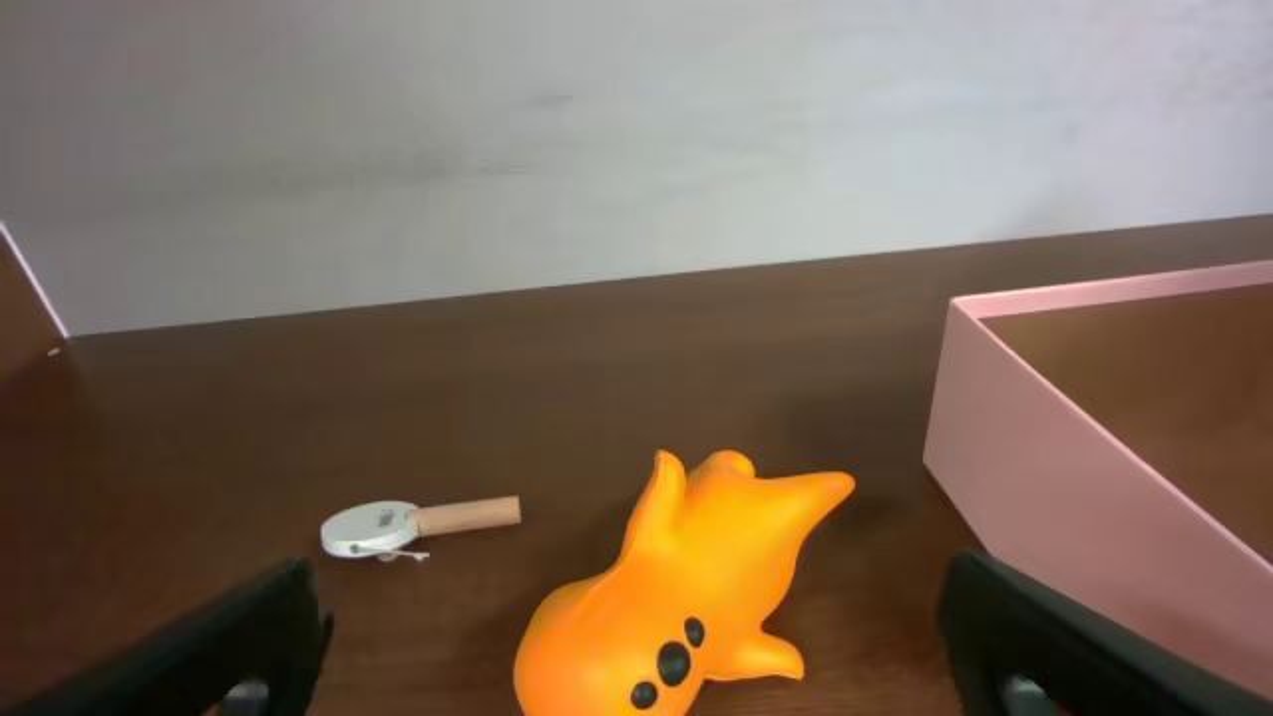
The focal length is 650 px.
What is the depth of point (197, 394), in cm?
50.5
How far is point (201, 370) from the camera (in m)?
0.54
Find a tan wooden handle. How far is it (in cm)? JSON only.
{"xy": [488, 514], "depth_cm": 34.1}
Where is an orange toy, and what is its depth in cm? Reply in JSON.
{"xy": [643, 629], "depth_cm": 21.4}
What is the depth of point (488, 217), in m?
0.59
